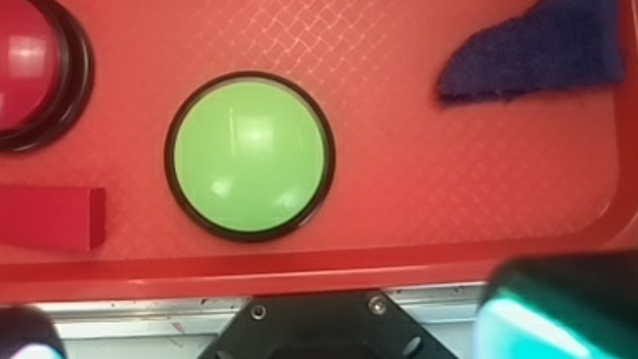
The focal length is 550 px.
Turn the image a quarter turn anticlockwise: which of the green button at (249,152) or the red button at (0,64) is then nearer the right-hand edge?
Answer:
The green button.
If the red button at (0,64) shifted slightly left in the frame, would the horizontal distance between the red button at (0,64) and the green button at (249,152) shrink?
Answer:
No.
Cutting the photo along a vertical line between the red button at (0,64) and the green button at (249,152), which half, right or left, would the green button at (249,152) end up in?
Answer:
Right.
